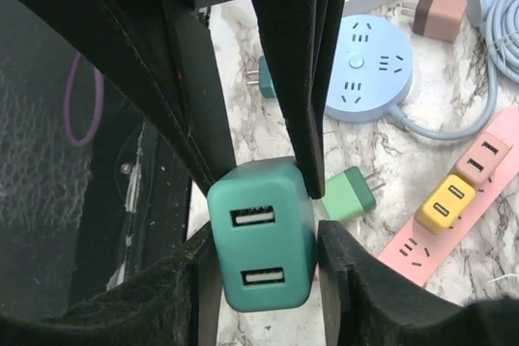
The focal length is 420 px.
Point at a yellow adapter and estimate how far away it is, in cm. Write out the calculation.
Pixel: (446, 202)
Edges: (426, 229), (464, 181)
Size in pixels = sqrt((464 - 426)^2 + (229 - 181)^2) = 61 px
Real size: about 4.7 cm
Depth = focal length * real size / size in pixels = 420 * 4.7 / 61 = 32.4 cm
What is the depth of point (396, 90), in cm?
39.8
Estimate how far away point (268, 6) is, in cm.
9.9
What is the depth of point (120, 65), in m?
0.109
